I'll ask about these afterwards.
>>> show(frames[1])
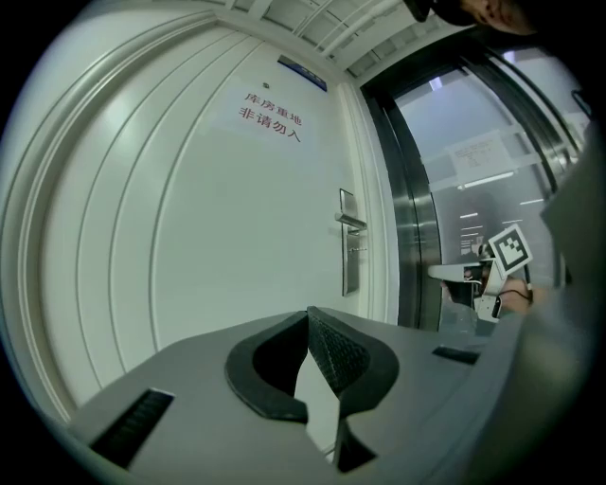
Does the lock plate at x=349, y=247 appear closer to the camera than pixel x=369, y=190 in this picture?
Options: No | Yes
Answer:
Yes
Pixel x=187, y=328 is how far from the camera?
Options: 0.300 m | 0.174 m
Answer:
0.174 m
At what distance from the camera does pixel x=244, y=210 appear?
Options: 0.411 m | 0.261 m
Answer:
0.261 m
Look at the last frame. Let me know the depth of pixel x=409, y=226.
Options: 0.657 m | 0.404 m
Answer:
0.657 m
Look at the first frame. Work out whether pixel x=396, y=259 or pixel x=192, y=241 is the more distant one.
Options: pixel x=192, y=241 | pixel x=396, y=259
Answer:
pixel x=396, y=259
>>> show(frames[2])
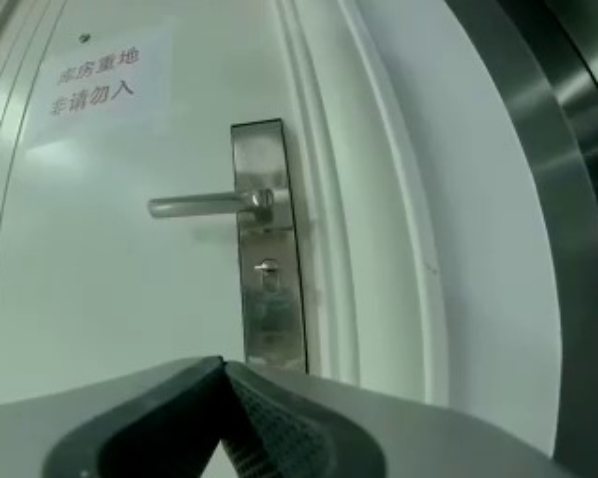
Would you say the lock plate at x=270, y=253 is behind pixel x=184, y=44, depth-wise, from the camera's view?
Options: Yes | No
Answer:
No
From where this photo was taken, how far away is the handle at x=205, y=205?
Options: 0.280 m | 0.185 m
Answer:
0.280 m
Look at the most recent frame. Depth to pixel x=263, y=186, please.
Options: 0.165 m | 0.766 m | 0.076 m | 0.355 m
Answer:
0.355 m
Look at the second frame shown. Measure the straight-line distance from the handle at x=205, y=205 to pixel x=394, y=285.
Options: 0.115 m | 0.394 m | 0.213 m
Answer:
0.213 m
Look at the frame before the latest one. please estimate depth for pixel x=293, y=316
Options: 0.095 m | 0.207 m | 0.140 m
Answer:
0.095 m
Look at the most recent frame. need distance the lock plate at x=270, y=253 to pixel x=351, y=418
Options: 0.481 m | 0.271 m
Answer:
0.271 m
